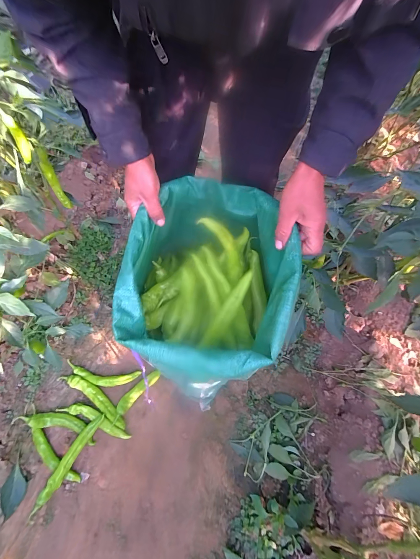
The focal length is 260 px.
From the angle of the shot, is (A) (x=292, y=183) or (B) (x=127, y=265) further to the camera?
(B) (x=127, y=265)

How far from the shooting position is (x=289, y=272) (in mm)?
428

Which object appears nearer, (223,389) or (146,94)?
(146,94)

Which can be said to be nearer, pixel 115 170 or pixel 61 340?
pixel 61 340

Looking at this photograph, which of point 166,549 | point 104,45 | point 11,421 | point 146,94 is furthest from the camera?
point 11,421

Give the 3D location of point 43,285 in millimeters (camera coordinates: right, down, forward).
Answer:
(-636, 23, 1010)

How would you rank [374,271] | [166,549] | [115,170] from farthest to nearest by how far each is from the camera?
1. [115,170]
2. [166,549]
3. [374,271]

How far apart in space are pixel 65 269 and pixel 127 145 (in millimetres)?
779

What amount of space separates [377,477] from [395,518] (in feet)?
0.269

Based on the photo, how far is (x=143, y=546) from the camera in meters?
0.697

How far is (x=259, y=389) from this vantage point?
0.866m

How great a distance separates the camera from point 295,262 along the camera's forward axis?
423 mm

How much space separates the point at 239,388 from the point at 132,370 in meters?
0.377

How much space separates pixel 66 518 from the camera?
0.732 metres

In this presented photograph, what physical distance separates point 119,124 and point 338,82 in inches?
12.88

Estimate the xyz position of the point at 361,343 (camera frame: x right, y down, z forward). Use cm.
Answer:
(48.4, 20.5, 84.1)

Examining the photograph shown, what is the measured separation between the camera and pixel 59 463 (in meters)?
0.750

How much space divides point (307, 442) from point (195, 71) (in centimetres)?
94.4

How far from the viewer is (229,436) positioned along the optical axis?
0.803m

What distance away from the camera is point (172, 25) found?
244 millimetres

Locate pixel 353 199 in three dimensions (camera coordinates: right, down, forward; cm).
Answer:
(64.6, -36.0, 118.9)

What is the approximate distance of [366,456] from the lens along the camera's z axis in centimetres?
68.0

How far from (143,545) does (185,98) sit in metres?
1.077
